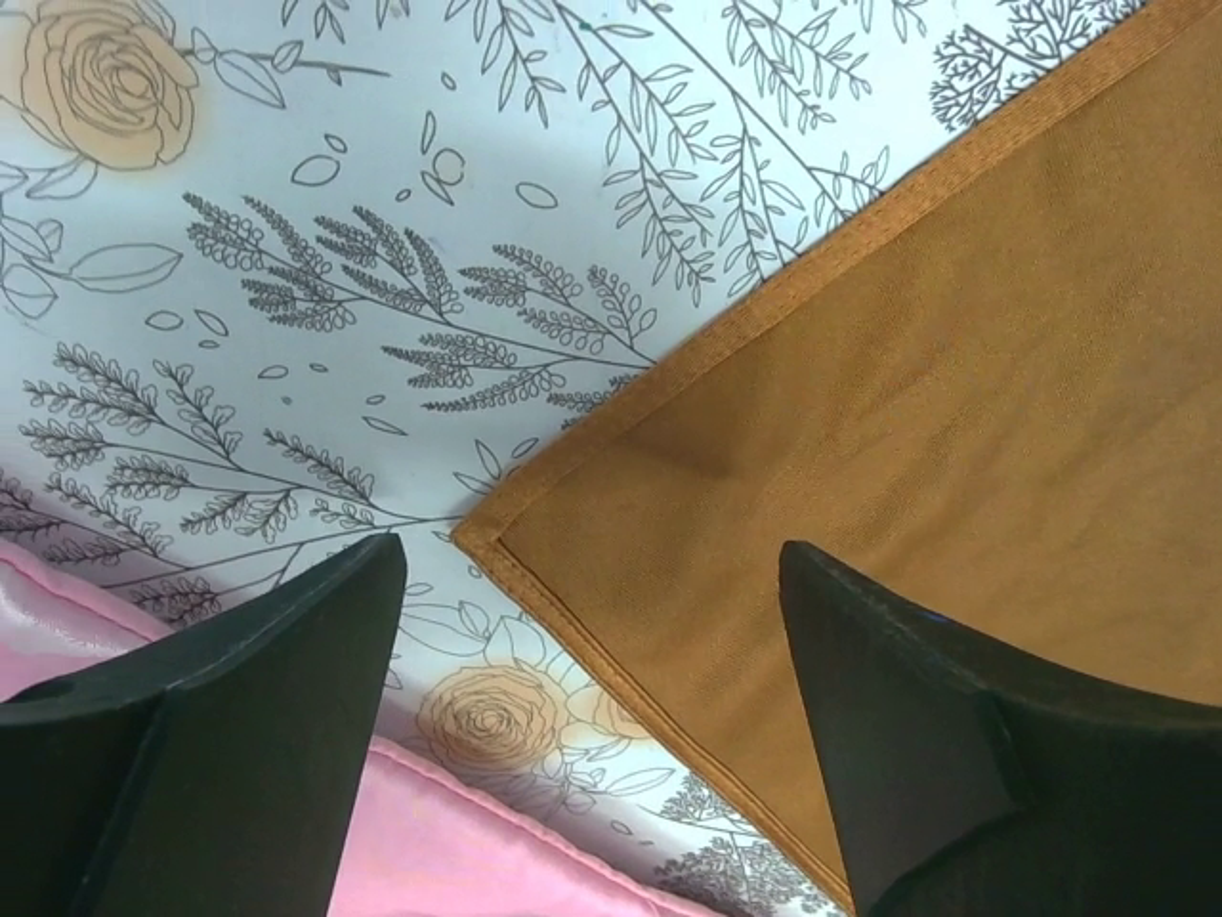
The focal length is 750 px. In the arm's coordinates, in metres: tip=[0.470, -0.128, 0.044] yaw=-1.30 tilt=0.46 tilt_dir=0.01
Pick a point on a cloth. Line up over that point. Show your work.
Cloth: at (969, 400)
Spot straight below the gripper: (578, 504)
Offset right in the picture ≈ 0.087 m
Offset up in the picture ≈ 0.022 m
Picture right, in the arm's axes = (cos(yaw), sin(yaw)) = (cos(-1.30), sin(-1.30)) = (0.267, -0.964)
Picture up, in the arm's axes = (-sin(yaw), cos(yaw)) = (0.964, 0.267)
Move = offset right * picture right + offset up * picture up = 0.087 * (0.267, -0.964) + 0.022 * (0.964, 0.267) = (0.044, -0.078) m
Target = tip + move = (0.470, -0.128) + (0.044, -0.078) = (0.514, -0.206) m
Length of the move = sqrt(0.044^2 + (-0.078)^2) = 0.090 m
Lined up before the move (within 0.02 m)? 0.090 >= 0.02, so no
